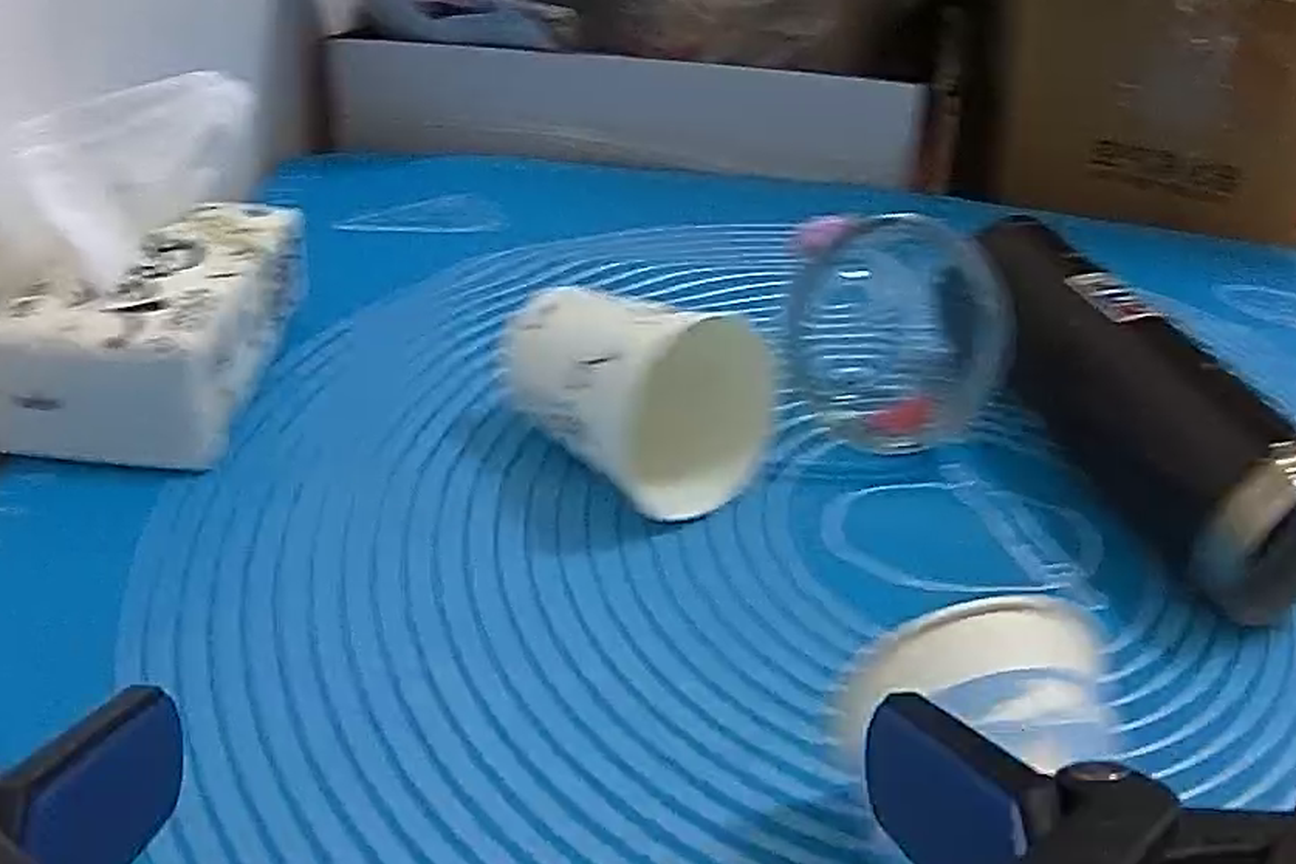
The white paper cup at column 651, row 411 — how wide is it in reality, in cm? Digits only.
6.0
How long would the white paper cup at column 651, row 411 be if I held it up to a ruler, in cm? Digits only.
9.7
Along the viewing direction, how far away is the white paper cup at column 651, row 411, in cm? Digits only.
36.3
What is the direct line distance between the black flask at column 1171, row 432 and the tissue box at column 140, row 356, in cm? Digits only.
34.7
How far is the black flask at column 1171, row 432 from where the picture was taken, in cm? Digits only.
34.2
